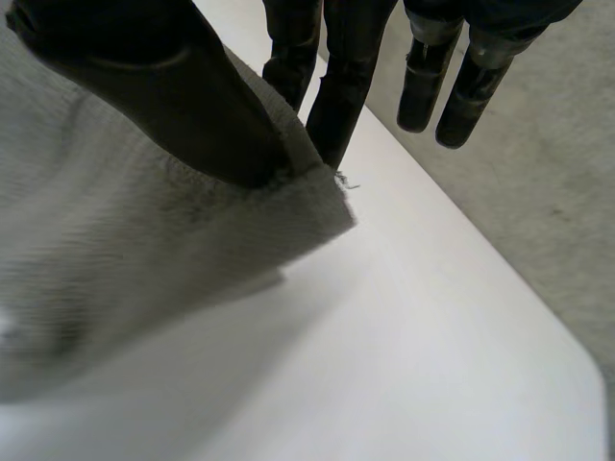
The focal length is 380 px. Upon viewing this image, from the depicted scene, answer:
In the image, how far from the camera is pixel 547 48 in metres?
0.516

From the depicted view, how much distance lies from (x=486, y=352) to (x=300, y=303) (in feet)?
0.861

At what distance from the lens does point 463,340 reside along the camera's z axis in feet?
1.459

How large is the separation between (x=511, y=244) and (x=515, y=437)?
316 millimetres

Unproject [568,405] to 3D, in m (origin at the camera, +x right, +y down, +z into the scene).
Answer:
(0.340, 0.230, 0.482)

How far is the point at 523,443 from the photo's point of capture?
0.399m

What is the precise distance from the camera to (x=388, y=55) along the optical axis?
0.644 m

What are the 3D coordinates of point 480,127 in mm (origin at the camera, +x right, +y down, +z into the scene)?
(279, -158, 594)

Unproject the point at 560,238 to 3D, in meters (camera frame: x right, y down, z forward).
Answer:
(0.392, 0.017, 0.574)

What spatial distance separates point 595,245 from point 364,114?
40.8 centimetres

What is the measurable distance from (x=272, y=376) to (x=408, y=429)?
14.5cm

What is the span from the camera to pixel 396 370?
0.366m

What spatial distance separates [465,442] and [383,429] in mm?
101

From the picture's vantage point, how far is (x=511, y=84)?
55.3cm

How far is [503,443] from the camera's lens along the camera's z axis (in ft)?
1.262

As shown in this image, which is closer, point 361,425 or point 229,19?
point 361,425

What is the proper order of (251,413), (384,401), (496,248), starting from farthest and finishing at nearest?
1. (496,248)
2. (384,401)
3. (251,413)

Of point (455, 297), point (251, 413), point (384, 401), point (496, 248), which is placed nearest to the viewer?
point (251, 413)

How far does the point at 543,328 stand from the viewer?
56.2 cm

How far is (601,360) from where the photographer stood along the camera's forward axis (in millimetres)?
592

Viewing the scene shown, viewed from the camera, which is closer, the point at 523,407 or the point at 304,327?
the point at 304,327

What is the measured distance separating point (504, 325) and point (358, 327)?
264 mm
